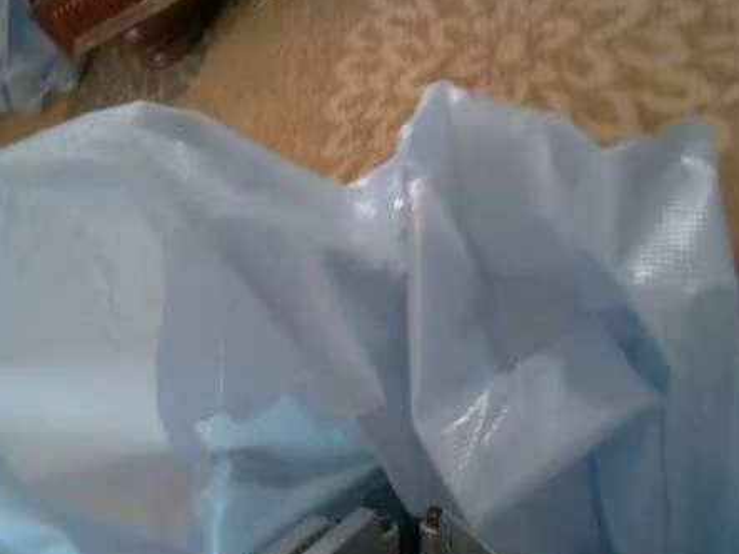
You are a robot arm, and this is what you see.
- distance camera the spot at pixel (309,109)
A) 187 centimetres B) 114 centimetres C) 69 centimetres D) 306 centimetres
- C) 69 centimetres
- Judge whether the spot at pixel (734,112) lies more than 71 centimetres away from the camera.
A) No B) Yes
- A) No
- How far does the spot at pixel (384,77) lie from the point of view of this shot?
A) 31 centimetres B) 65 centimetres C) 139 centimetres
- B) 65 centimetres
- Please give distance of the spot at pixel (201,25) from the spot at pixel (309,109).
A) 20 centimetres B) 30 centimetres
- B) 30 centimetres
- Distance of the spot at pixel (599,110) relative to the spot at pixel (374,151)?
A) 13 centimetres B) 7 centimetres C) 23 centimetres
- C) 23 centimetres
